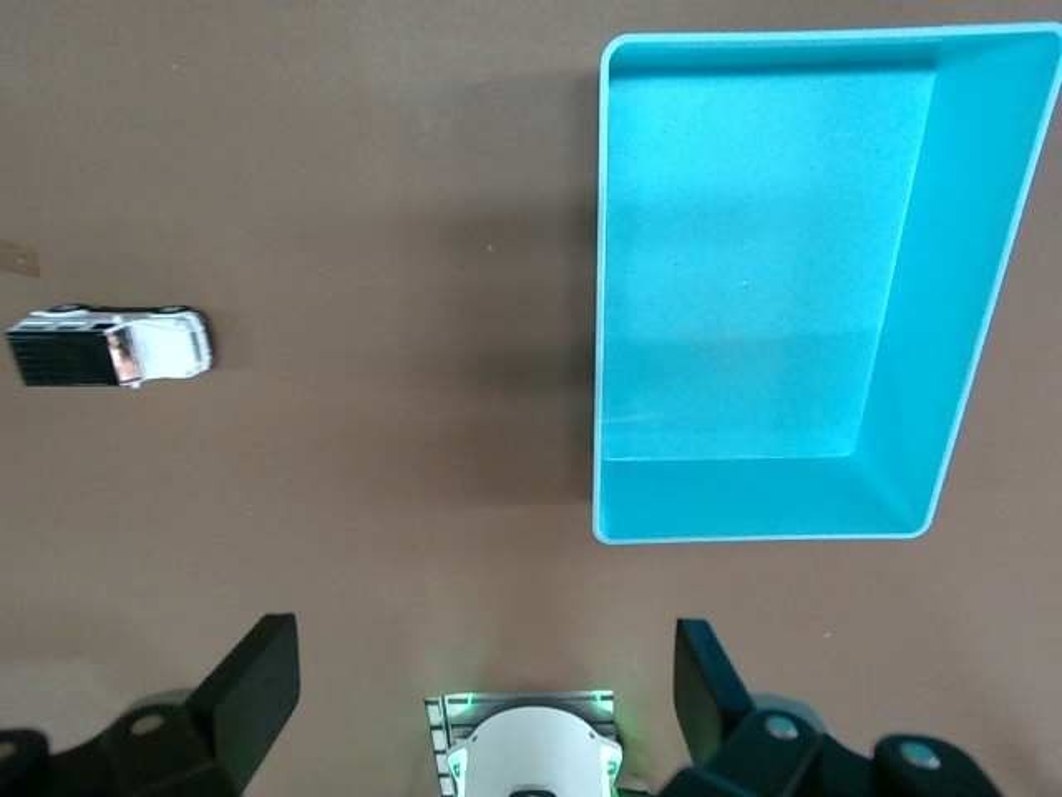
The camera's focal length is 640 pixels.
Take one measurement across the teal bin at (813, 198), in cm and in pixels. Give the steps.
True size ≈ 25.0 cm
Opposite edges: (599, 279), (999, 285)
Apparent size = √((999 − 599)² + (285 − 279)²) = 400 px
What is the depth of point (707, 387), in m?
0.515
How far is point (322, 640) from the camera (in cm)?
63.3
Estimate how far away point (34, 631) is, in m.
0.629
